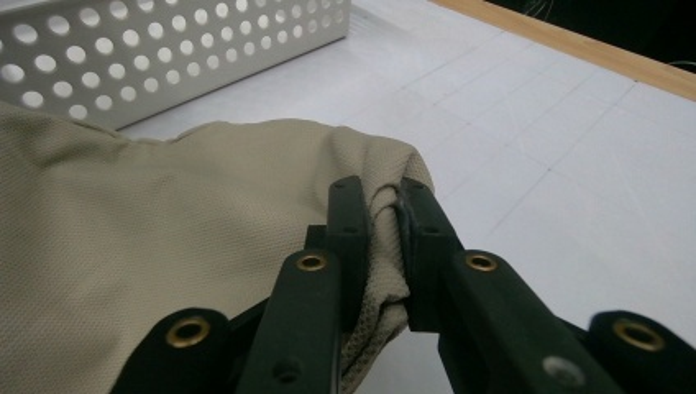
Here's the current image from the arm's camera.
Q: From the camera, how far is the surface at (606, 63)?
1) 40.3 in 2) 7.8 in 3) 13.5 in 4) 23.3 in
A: 3)
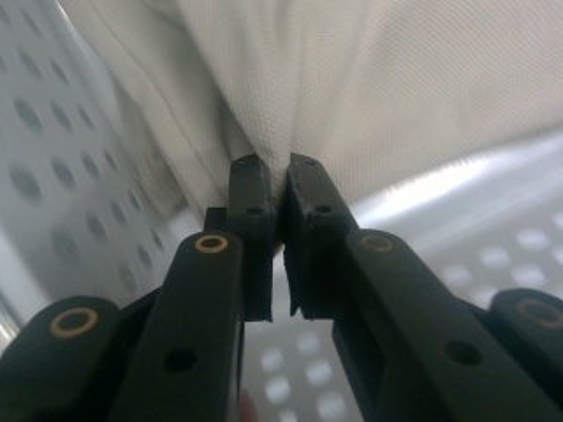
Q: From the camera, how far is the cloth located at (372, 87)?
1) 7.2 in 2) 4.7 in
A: 2)
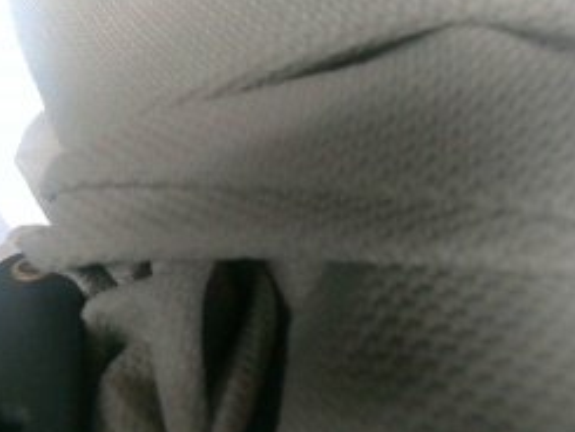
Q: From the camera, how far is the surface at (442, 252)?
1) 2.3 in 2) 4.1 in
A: 1)
